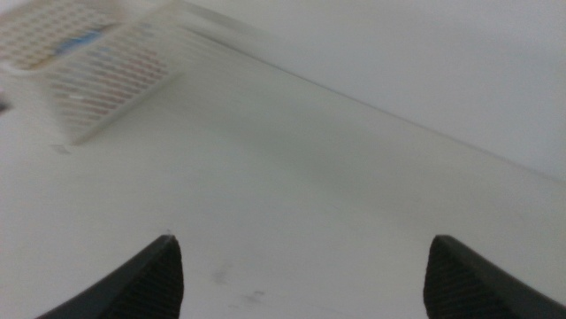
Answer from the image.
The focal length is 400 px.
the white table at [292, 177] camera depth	55 centimeters
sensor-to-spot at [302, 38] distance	65 centimeters
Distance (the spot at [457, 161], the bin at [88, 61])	54 centimeters
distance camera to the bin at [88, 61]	57 centimeters
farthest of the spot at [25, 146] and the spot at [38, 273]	the spot at [25, 146]
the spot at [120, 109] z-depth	63 centimeters
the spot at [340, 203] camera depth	52 centimeters
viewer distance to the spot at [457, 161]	57 centimeters
